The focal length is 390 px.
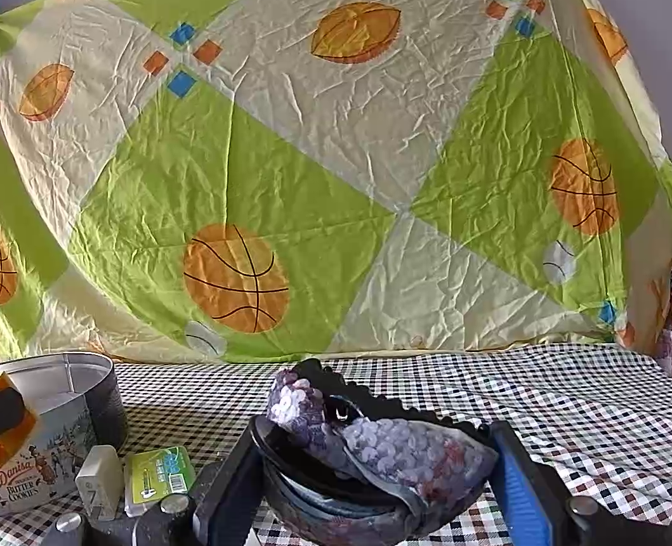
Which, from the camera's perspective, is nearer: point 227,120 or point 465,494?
point 465,494

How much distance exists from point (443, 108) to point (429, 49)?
0.105 meters

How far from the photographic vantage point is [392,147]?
0.529 m

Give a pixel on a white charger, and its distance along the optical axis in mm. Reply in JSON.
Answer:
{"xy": [100, 484], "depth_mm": 190}

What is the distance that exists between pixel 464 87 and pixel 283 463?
0.585m

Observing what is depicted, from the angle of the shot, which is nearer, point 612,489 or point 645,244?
point 612,489

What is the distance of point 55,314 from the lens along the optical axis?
556 millimetres

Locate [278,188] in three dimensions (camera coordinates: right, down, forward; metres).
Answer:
(-0.080, -0.118, 0.531)

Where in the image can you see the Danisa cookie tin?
[49,446]

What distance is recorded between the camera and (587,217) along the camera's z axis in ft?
1.696

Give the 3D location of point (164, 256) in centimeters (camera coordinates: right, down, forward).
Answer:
(-25.3, -3.0, 53.7)

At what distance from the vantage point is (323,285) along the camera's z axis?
54.3 centimetres

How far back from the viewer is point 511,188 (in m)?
0.529

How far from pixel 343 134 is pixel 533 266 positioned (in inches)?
13.33

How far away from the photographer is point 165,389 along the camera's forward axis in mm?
467

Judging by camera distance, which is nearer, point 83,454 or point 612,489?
point 612,489

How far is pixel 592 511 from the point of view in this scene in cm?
5.4

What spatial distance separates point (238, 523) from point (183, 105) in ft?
1.926

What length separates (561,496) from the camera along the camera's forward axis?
2.43 inches

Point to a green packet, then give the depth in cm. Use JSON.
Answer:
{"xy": [160, 475], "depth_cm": 21.5}
